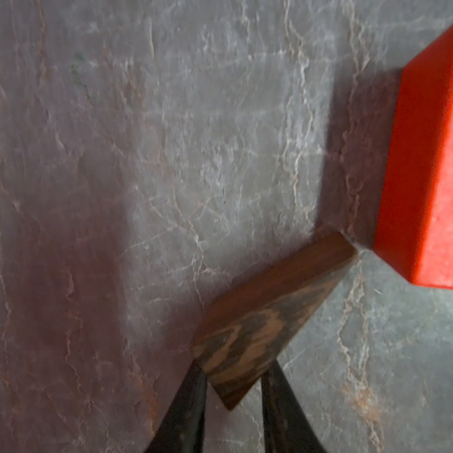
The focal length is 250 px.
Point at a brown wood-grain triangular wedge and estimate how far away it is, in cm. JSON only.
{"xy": [248, 350], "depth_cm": 8.1}
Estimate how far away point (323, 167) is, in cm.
9.3
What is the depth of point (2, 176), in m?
0.120
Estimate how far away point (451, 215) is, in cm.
6.2
